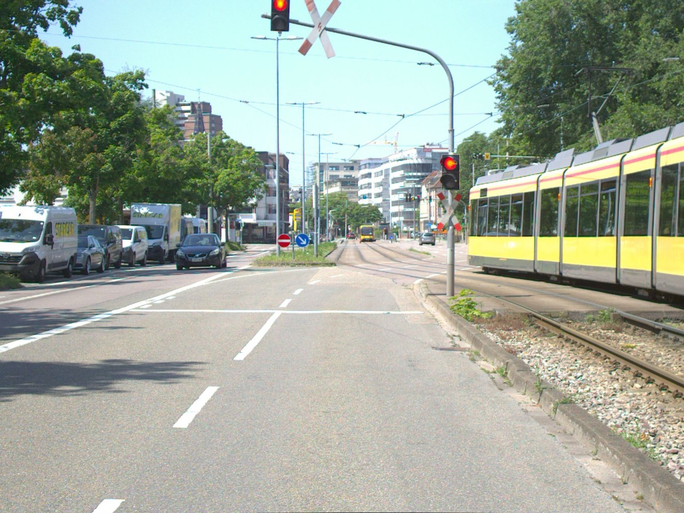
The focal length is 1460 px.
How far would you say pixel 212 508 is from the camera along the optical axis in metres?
8.19

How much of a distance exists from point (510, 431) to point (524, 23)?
222 ft

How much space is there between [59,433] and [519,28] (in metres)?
66.7

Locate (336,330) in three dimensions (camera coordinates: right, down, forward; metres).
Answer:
(-0.08, 1.14, 22.82)

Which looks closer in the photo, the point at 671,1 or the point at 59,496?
the point at 59,496

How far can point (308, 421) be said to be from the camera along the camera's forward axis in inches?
466

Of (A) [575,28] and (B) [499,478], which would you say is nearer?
(B) [499,478]

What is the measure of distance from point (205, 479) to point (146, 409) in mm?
3719

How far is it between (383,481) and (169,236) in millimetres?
66998

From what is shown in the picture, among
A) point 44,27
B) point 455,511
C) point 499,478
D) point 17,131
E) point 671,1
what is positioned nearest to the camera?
point 455,511

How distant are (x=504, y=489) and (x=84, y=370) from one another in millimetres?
8040

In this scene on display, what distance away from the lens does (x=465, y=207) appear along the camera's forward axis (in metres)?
30.7

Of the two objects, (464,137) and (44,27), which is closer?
(464,137)

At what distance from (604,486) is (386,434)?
2390 mm

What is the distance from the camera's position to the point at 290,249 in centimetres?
6625

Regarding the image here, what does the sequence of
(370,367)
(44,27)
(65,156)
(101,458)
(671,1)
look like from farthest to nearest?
(671,1)
(65,156)
(44,27)
(370,367)
(101,458)

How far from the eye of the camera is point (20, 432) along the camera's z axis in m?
11.0

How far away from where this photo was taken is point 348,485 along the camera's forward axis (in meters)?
8.92

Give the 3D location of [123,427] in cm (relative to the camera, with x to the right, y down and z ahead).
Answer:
(-169, 131, 1136)

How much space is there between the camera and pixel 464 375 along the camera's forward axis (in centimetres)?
1603

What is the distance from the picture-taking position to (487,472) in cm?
928

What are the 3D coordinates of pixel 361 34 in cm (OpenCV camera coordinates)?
(40, -463, 3082)

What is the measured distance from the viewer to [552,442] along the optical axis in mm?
11071
